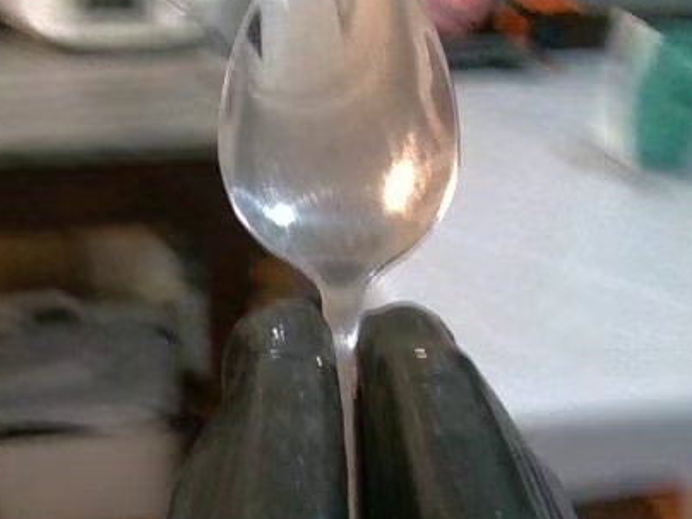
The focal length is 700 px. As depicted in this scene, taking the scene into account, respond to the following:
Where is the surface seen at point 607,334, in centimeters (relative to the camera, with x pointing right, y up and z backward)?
(12.3, -3.7, -33.7)

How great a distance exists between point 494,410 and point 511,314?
0.284 m

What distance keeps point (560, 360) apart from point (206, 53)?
0.807 m

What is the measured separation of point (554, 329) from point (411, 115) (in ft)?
0.799

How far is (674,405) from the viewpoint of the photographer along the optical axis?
29.1 cm

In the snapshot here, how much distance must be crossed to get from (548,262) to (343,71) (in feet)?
1.025

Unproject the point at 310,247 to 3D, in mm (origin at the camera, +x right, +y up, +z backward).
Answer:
(-6, 2, -116)

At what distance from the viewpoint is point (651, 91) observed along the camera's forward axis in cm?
52.3

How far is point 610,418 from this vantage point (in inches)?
10.84

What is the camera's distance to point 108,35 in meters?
0.903

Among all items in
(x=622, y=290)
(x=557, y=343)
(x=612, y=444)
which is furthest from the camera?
(x=622, y=290)

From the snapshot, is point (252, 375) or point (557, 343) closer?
point (252, 375)

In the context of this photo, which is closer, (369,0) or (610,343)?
(369,0)

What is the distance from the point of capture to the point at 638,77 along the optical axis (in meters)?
0.534

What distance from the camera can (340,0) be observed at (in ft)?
0.402

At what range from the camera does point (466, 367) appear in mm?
77

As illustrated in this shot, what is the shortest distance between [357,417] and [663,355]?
0.937ft

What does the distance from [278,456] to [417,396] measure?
0.054ft

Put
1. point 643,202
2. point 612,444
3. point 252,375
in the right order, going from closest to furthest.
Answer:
point 252,375, point 612,444, point 643,202

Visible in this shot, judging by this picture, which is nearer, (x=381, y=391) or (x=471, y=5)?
(x=381, y=391)

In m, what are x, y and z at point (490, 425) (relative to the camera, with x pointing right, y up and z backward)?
(0.014, -0.016, -0.068)

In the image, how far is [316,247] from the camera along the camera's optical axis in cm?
11.5

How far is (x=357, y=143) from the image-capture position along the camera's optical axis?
117mm
